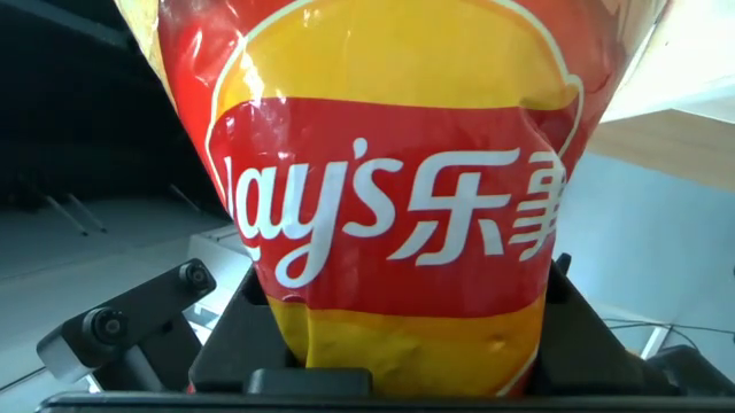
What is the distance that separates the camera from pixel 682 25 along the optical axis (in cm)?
33.1

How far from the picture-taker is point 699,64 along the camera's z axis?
0.29m

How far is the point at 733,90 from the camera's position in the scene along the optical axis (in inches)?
10.20

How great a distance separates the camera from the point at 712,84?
0.892 feet

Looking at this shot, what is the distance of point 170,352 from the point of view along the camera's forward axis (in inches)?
9.25

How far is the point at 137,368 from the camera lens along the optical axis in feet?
0.70

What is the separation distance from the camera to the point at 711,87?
0.895ft
